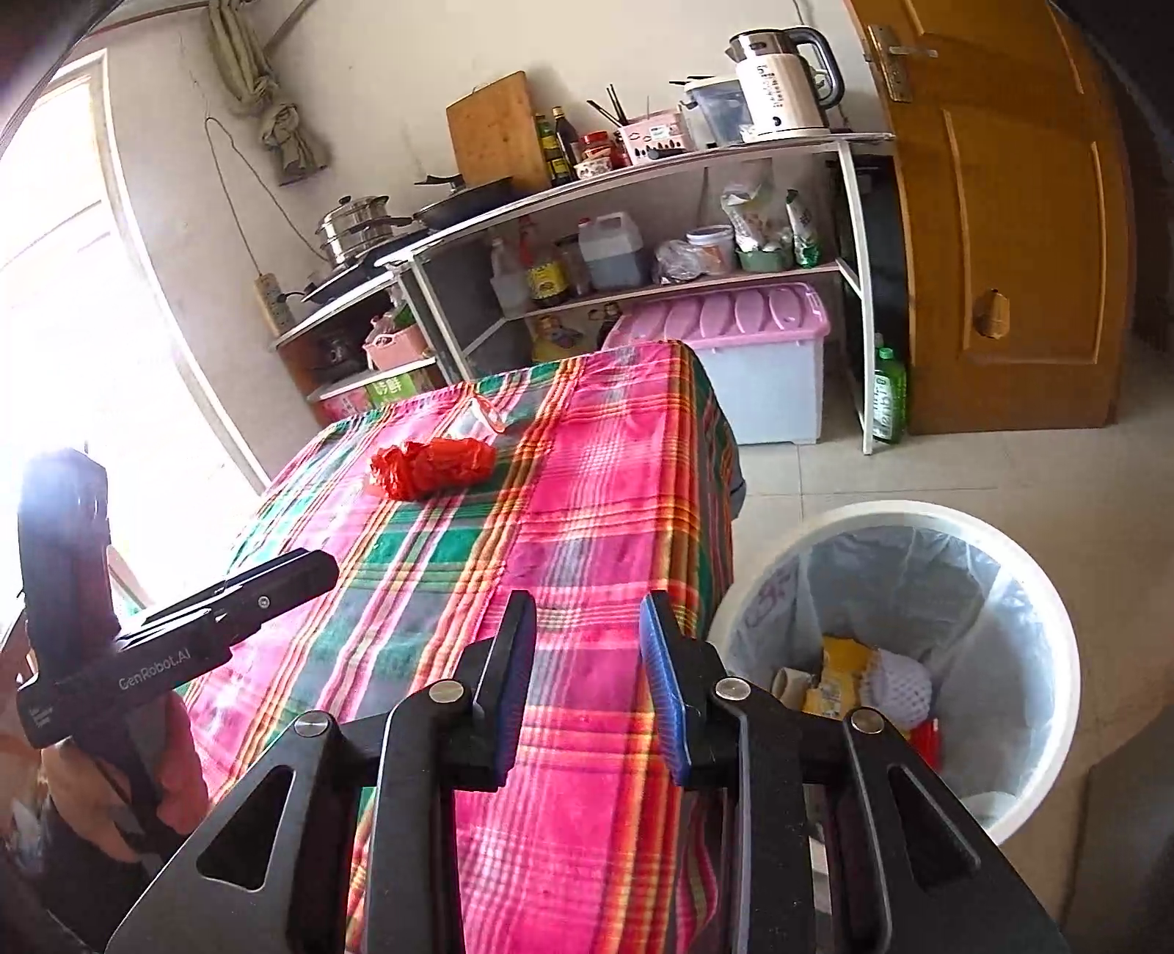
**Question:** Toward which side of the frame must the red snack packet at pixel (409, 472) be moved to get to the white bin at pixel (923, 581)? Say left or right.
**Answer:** right

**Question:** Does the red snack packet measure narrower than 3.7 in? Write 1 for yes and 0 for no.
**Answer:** 1

